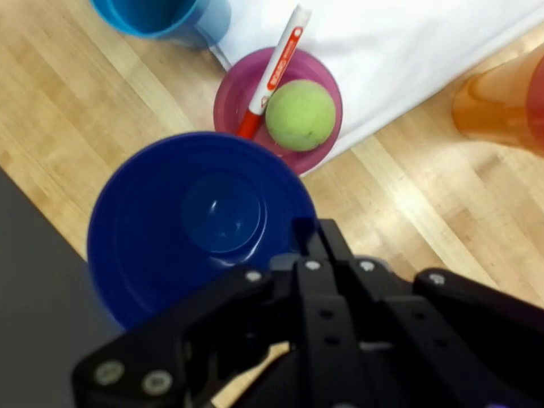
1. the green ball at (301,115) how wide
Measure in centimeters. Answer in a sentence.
The real-world width of the green ball at (301,115) is close to 6.3 cm.
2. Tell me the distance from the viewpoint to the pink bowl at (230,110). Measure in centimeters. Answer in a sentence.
From the lens, the pink bowl at (230,110) is about 40.6 cm away.
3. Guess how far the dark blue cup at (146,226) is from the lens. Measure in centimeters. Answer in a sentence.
Measured from the camera, the dark blue cup at (146,226) is 20.2 cm away.
